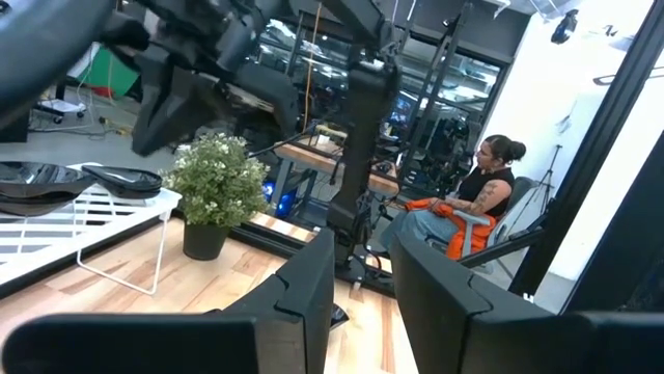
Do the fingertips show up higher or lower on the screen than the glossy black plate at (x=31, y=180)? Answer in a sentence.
The fingertips are lower in the 2D image.
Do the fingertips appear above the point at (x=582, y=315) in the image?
Yes.
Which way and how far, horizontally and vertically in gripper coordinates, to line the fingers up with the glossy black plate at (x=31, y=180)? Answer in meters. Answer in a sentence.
Move 0.296 m left and 0.042 m down.
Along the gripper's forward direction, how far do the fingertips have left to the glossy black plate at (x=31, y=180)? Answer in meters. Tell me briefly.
0.200 m along the approach axis.
